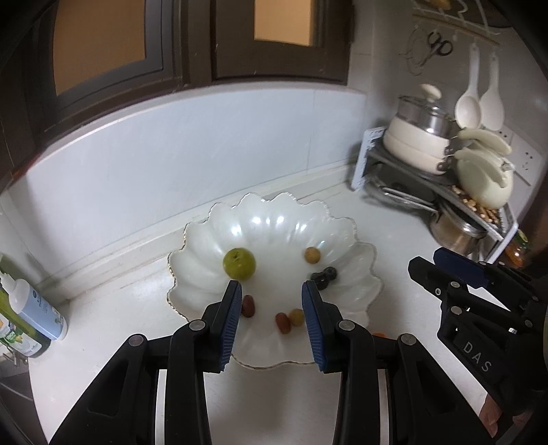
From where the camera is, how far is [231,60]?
271 mm

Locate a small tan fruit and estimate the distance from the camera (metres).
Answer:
(312, 255), 0.328 metres

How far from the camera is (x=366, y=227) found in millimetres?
419

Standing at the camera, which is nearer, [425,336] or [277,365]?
[277,365]

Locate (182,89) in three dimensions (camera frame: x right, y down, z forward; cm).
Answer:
(-14.7, -23.5, 26.4)

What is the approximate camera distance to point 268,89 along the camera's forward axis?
28.6 cm

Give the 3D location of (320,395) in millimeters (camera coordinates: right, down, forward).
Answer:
(60, 201, 198)

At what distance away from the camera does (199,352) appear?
0.07 m

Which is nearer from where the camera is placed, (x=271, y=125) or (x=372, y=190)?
(x=271, y=125)

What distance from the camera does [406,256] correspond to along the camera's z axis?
359 mm

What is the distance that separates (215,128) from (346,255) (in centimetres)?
28.2

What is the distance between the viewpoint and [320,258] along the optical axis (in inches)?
13.22

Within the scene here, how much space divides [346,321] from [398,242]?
0.39m

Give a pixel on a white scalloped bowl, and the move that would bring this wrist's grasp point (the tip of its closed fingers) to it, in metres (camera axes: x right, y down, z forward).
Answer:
[274,223], offset (0.005, -0.051, 0.240)

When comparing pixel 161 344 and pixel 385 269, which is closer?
pixel 161 344

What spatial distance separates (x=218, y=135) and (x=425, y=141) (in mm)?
393

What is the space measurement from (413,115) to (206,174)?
16.70 inches

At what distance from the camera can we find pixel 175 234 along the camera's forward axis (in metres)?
0.35

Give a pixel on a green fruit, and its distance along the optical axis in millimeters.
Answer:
[239, 263], 285 millimeters

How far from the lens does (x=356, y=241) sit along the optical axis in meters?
0.30

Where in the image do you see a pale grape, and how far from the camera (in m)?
[297,316], 0.255 m
